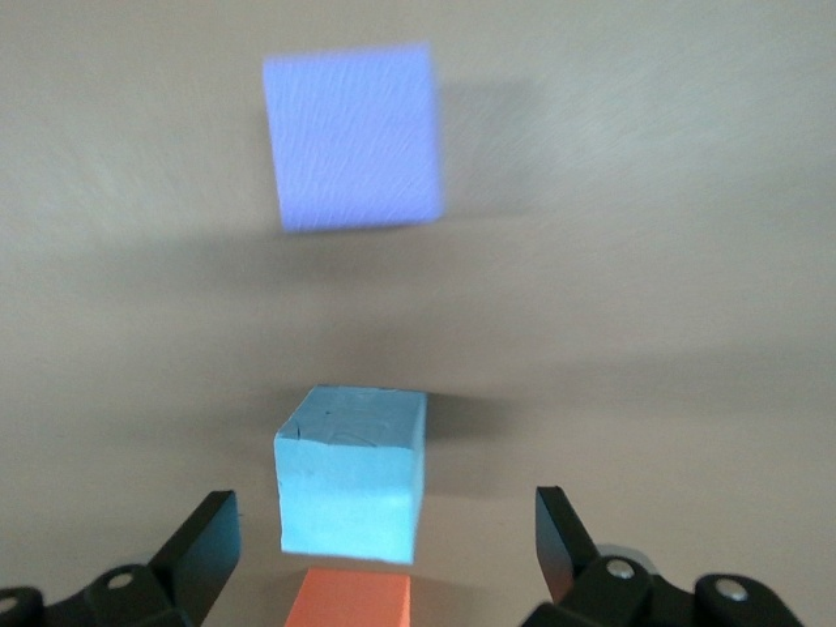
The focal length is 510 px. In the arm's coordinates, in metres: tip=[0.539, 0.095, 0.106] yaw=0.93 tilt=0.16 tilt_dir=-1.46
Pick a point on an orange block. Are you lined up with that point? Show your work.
Orange block: pixel (346, 601)
Spot straight below the gripper: (409, 428)
Error right in the picture ≈ -0.043 m
Error up in the picture ≈ -0.129 m
Picture right, in the arm's axes = (cos(yaw), sin(yaw)) = (cos(0.93), sin(0.93)) = (0.598, 0.802)
Picture up, in the arm's axes = (-sin(yaw), cos(yaw)) = (-0.802, 0.598)
Move = error right × picture right + error up × picture up = -0.043 × (0.598, 0.802) + (-0.129) × (-0.802, 0.598) = (0.078, -0.112) m
Goal = tip + move = (0.539, 0.095) + (0.078, -0.112) = (0.617, -0.017) m
Length of the move = √(0.078² + (-0.112)²) = 0.136 m
Lined up (within 0.02 m)? 0.136 ≥ 0.02, so no
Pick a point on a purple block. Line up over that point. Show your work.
Purple block: pixel (352, 136)
Spot straight below the gripper: (409, 428)
Error right in the picture ≈ -0.017 m
Error up in the picture ≈ 0.117 m
Picture right, in the arm's axes = (cos(yaw), sin(yaw)) = (cos(0.93), sin(0.93)) = (0.598, 0.802)
Picture up, in the arm's axes = (-sin(yaw), cos(yaw)) = (-0.802, 0.598)
Move = error right × picture right + error up × picture up = -0.017 × (0.598, 0.802) + 0.117 × (-0.802, 0.598) = (-0.104, 0.056) m
Goal = tip + move = (0.539, 0.095) + (-0.104, 0.056) = (0.435, 0.151) m
Length of the move = √((-0.104)² + 0.056²) = 0.118 m
Lined up already (within 0.02 m)? 0.118 ≥ 0.02, so no
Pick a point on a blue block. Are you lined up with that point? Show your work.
Blue block: pixel (352, 478)
Spot straight below the gripper: (409, 428)
Error right in the picture ≈ -0.023 m
Error up in the picture ≈ -0.018 m
Picture right, in the arm's axes = (cos(yaw), sin(yaw)) = (cos(0.93), sin(0.93)) = (0.598, 0.802)
Picture up, in the arm's axes = (-sin(yaw), cos(yaw)) = (-0.802, 0.598)
Move = error right × picture right + error up × picture up = -0.023 × (0.598, 0.802) + (-0.018) × (-0.802, 0.598) = (0.001, -0.029) m
Goal = tip + move = (0.539, 0.095) + (0.001, -0.029) = (0.540, 0.066) m
Length of the move = √(0.001² + (-0.029)²) = 0.029 m
Lined up (within 0.02 m)? 0.029 ≥ 0.02, so no
